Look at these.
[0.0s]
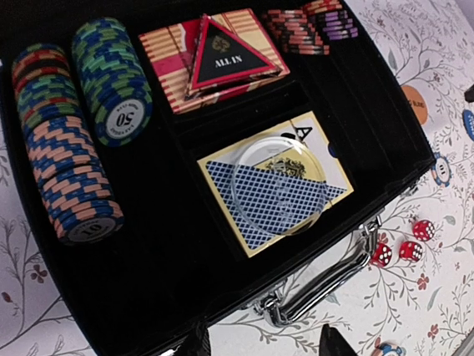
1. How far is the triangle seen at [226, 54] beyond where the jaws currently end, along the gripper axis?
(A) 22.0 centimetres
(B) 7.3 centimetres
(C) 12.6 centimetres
(C)
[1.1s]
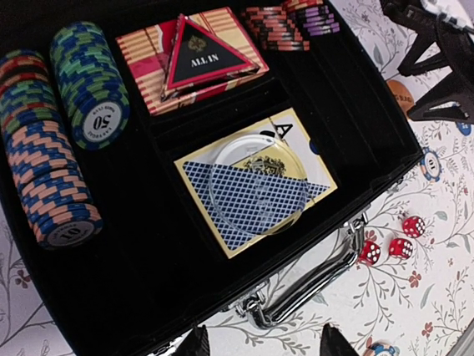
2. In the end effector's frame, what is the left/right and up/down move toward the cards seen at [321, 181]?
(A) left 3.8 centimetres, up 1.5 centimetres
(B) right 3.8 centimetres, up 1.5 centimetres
(B)
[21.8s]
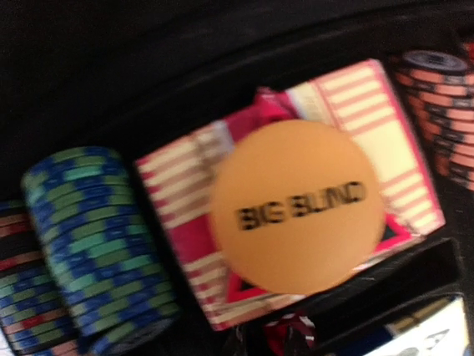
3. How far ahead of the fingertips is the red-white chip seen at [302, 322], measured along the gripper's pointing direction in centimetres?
0.8 centimetres
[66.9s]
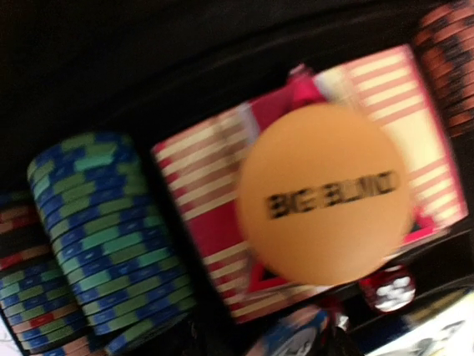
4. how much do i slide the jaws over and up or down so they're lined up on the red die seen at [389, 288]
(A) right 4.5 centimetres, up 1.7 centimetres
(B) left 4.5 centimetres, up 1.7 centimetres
(A)
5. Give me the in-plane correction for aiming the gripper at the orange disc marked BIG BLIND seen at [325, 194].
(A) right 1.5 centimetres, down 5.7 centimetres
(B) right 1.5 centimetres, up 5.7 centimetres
(B)
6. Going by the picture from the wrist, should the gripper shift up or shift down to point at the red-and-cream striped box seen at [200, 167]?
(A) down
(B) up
(B)
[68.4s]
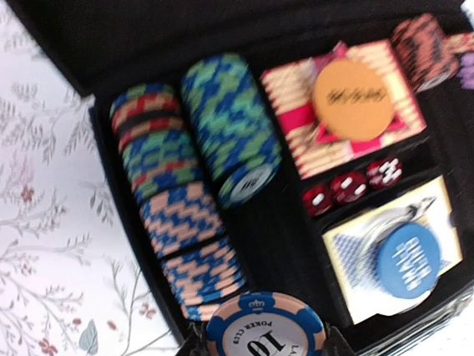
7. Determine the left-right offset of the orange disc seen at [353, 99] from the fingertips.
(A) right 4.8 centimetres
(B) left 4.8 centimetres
(A)
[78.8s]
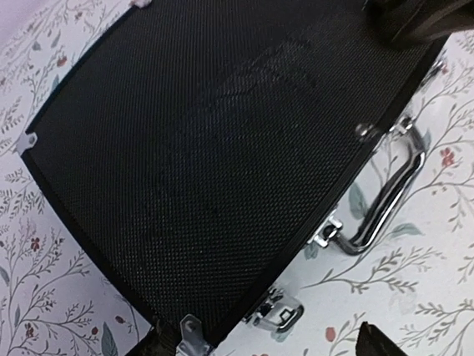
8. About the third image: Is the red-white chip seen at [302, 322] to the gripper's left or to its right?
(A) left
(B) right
(B)
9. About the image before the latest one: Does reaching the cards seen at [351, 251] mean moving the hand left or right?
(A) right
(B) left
(A)
